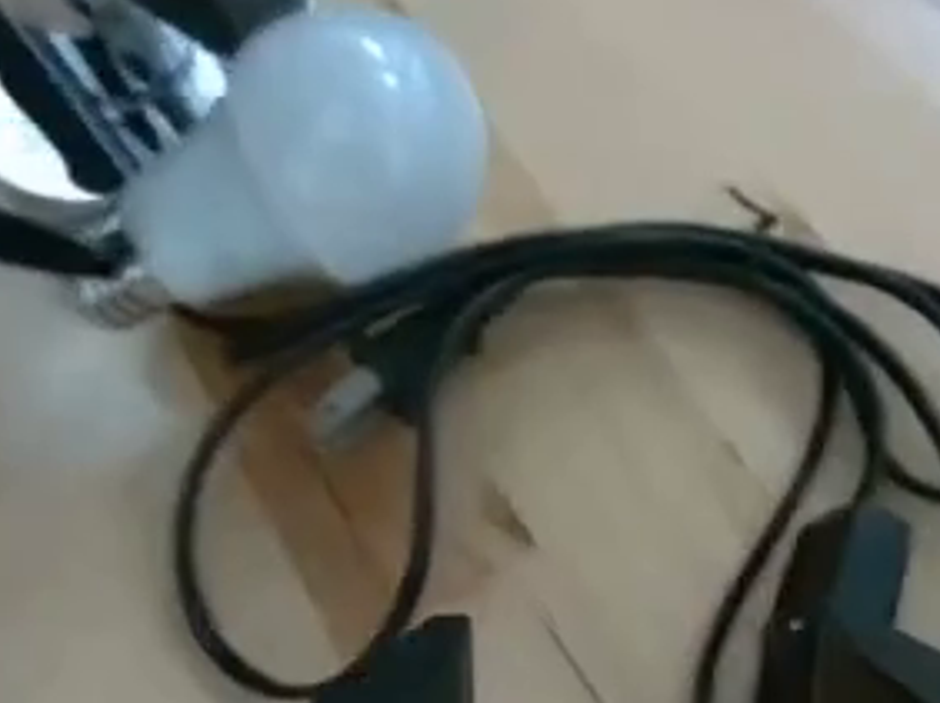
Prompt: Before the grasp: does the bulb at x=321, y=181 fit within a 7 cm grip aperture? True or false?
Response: true

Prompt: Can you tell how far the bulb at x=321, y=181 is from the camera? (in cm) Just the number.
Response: 21.9

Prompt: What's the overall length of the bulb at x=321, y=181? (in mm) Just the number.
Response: 75

